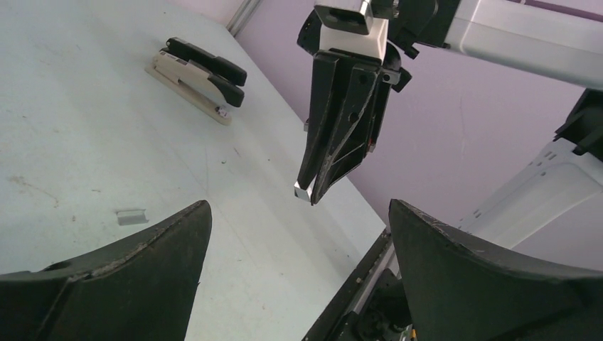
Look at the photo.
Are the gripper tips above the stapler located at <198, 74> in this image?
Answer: no
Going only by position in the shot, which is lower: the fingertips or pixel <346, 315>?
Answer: pixel <346, 315>
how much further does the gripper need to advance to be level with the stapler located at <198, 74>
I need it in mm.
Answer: 344 mm
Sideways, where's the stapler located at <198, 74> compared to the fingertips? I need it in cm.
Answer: left 16.3 cm
